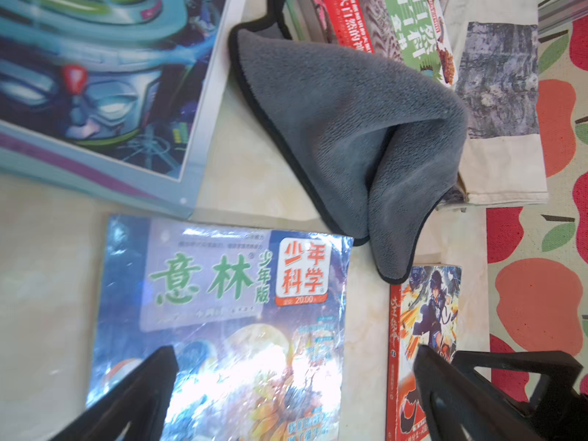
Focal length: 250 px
**How far does the spot at [416, 38] lie from the point of view of this shot?**
About 0.296 meters.

**What distance is the sunflower magazine near [221, 304] from the camera at?**
About 0.178 meters.

**What's the depth to the spot at [410, 395]?**
About 0.302 meters.

**What distance is the spot at [465, 164] from the camera at?**
About 0.346 meters.

**Quick one: depth of the spot at [40, 106]?**
About 0.123 meters.

**Using depth, how far is the spot at [40, 106] from the sunflower magazine near [221, 304]?**
About 0.144 meters.

**Depth of the spot at [365, 311] from the viewer?**
About 0.280 meters.

